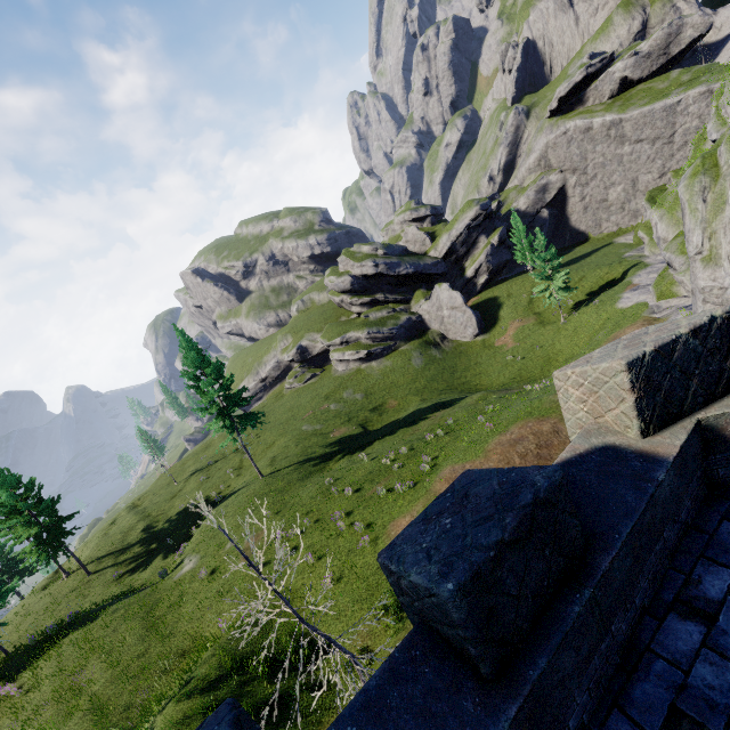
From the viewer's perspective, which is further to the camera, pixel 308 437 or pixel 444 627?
pixel 308 437

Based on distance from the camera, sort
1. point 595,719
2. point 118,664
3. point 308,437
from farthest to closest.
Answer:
point 308,437 > point 118,664 > point 595,719

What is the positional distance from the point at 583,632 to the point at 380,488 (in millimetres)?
20381

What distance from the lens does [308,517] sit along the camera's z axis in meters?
24.1

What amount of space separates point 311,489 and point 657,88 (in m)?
65.6

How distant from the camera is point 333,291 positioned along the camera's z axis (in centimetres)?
6125

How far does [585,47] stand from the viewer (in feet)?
206

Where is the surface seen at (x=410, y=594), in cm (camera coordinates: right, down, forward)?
(38, 193, 307)

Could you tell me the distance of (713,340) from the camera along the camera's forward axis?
148 inches

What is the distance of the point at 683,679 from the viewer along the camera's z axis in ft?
9.69

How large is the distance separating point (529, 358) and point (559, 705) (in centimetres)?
4190

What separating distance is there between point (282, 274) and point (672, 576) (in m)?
81.7

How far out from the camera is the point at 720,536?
3.74 meters

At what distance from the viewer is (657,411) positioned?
3.84 m

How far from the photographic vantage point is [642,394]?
12.3ft

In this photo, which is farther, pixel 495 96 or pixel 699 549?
pixel 495 96

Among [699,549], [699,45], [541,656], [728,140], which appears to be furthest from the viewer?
[699,45]

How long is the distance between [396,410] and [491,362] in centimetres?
1365

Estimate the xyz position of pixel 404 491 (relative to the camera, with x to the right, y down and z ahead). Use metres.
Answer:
(2.26, 7.24, 20.95)

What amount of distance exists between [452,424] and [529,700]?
26331 mm

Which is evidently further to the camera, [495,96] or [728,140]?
[495,96]

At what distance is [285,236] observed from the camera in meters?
77.9

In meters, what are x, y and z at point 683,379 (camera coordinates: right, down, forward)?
(3.32, 0.15, 3.80)
